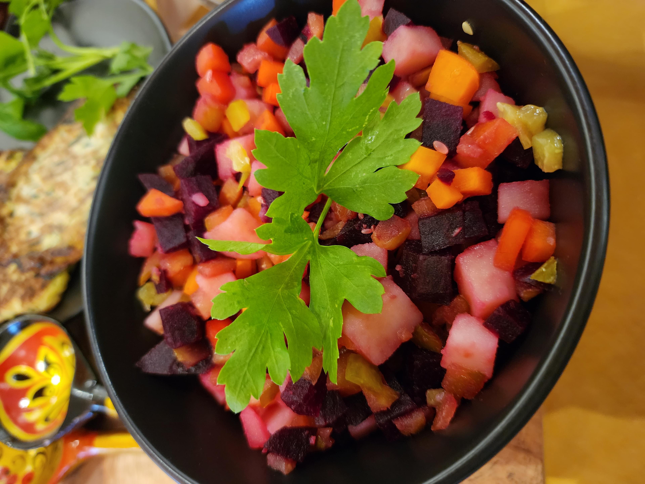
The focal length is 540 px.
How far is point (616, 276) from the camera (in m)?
0.184
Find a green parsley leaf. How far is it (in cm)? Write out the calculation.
Pixel: (265, 330)
Endpoints: (237, 411), (310, 239)
Span in pixels = √((310 - 237)² + (411 - 239)²) = 187 px
Physical span ≈ 4.9 cm
Depth = focal length × physical span / span in pixels = 540 × 4.9 / 187 = 14.1 cm
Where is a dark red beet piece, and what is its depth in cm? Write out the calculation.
Pixel: (169, 363)
Endpoints: (139, 359), (210, 368)
Span in pixels = √((210 - 139)² + (368 - 359)²) = 72 px
Physical span ≈ 2.3 cm
Depth = focal length × physical span / span in pixels = 540 × 2.3 / 72 = 17.2 cm
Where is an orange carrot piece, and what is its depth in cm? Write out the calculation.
Pixel: (512, 239)
Endpoints: (501, 268), (524, 209)
Span in pixels = √((524 - 501)² + (268 - 209)²) = 63 px
Physical span ≈ 1.6 cm
Depth = focal length × physical span / span in pixels = 540 × 1.6 / 63 = 13.7 cm
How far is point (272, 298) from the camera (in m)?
0.142
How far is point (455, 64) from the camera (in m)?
0.146
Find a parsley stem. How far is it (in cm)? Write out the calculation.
Pixel: (322, 218)
Endpoints: (314, 238), (329, 197)
Span in pixels = √((329 - 314)² + (238 - 197)²) = 44 px
Physical span ≈ 1.2 cm
Depth = focal length × physical span / span in pixels = 540 × 1.2 / 44 = 14.7 cm
